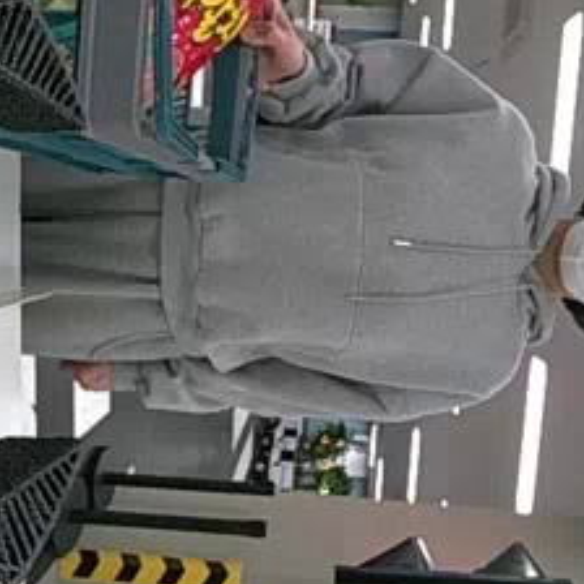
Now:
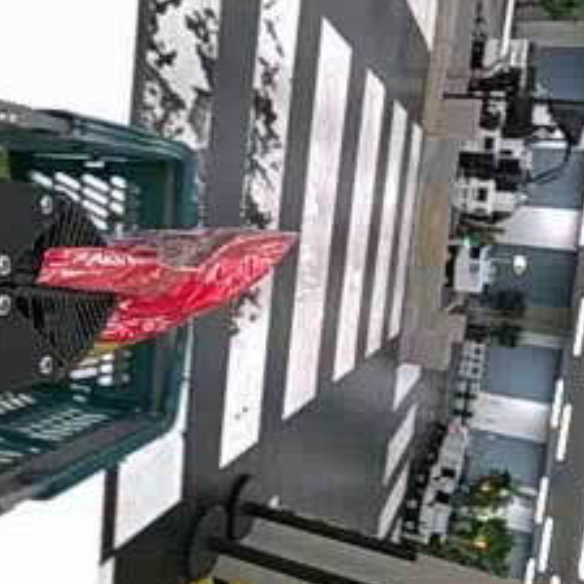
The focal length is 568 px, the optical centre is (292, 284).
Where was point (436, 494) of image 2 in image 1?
[281, 453]
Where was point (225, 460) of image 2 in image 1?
[79, 432]
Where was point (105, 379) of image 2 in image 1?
hidden
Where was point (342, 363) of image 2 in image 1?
hidden
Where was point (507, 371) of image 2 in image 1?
hidden
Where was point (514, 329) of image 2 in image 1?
hidden
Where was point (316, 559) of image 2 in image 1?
[180, 514]
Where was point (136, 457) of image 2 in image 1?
out of view
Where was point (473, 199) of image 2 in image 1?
hidden
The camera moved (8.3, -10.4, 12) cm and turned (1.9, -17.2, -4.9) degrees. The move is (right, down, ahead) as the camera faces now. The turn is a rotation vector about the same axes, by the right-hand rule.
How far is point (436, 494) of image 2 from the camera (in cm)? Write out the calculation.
In image 1: (281, 453)
Lens distortion: small
With the camera's turn undone = (281, 453) rotated by (-1.9, 17.2, 4.9) degrees = (440, 486)
Disparity in y = 486 - 494 = -8 px, too small to triangulate
Depth ≈ 921.8 cm
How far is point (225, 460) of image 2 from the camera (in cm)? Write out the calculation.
In image 1: (79, 432)
Lens distortion: small
With the camera's turn undone = (79, 432) rotated by (-1.9, 17.2, 4.9) degrees = (246, 431)
Disparity in y = 431 - 460 = -29 px
Pixels from centre = 431 - 284 = 147 px
Depth = (focal length · move down - pixels from centre · move ahead) / disparity = (568 · (-10.4) - 147 · 12) / (-29) = (-5907.2 - 1764) / (-29) = -7671.2 / (-29) = 264.5 cm
